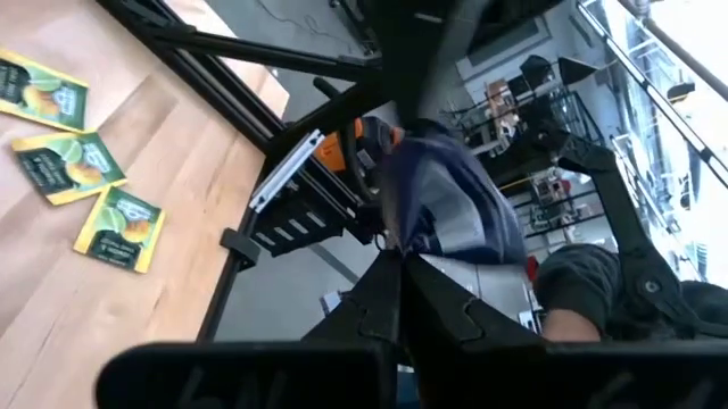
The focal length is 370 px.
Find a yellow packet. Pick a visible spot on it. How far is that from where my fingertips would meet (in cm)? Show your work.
Where the fingertips would meet: pixel (401, 272), depth ≈ 11.0 cm
Yellow packet: pixel (122, 226), depth ≈ 37.1 cm
Ahead = object depth - fingertip depth = 37.1 - 11.0 = 26.1 cm
Right of the fingertips ≈ -25.8 cm
Down from the fingertips ≈ 0.0 cm
Distance = sqrt(ahead^2 + right^2 + down^2) = sqrt(26.1^2 + (-25.8)^2 + 0.0^2) = 36.7 cm
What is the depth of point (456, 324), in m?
0.064
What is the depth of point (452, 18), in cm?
10.9
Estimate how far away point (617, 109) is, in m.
4.505
